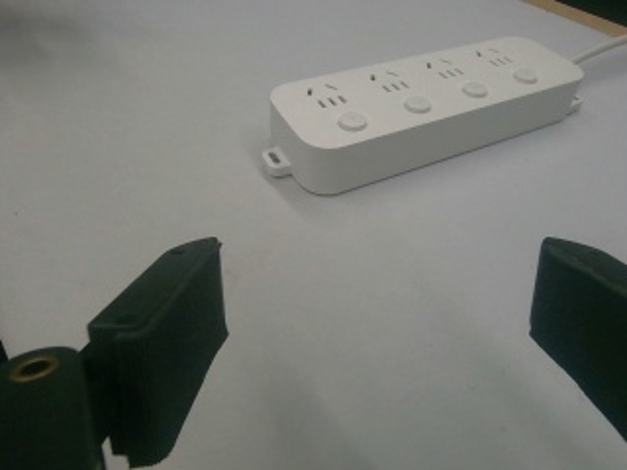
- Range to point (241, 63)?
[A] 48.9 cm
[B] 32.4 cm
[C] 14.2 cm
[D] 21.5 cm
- B
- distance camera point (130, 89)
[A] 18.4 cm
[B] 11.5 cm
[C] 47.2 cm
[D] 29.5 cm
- D
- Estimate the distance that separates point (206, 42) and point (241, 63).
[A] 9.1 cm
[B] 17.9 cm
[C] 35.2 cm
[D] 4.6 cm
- D
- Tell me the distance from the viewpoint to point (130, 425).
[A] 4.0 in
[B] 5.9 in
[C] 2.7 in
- C
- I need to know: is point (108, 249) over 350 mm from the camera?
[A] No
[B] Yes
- A
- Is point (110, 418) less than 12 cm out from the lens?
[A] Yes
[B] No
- A
